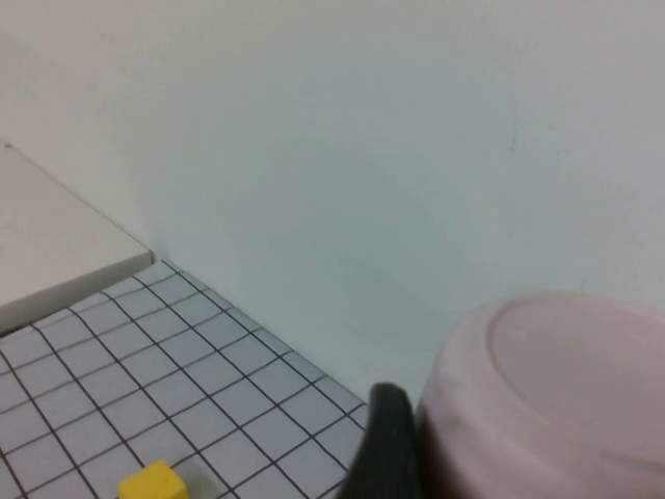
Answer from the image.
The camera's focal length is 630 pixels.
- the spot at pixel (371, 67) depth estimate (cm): 44.8
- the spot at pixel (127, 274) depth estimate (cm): 79.6
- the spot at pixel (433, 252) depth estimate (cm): 46.5
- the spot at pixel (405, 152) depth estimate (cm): 45.2
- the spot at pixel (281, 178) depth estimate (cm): 56.8
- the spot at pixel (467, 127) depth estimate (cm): 40.7
